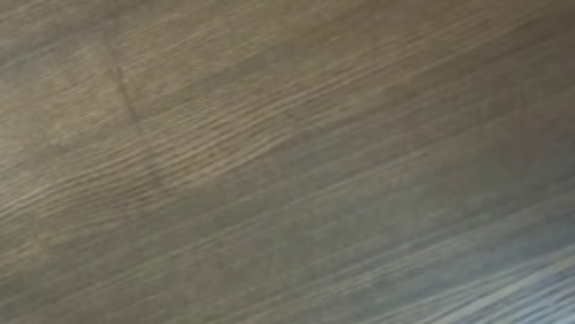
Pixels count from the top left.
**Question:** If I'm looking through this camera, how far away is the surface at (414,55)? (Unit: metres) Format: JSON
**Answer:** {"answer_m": 0.386}

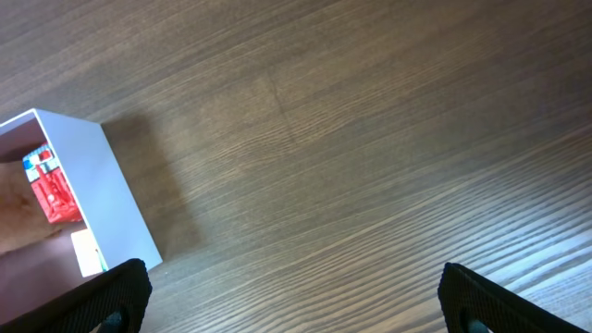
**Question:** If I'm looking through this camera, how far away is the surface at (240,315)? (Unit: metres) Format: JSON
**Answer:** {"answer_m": 0.359}

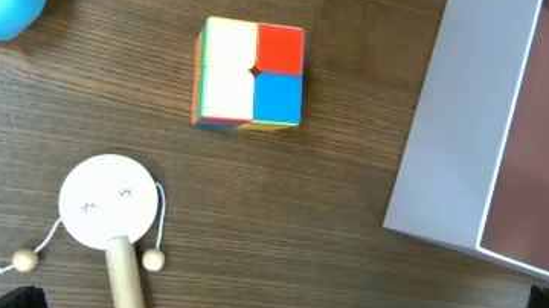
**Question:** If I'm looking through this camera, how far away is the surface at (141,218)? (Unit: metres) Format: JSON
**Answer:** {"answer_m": 0.268}

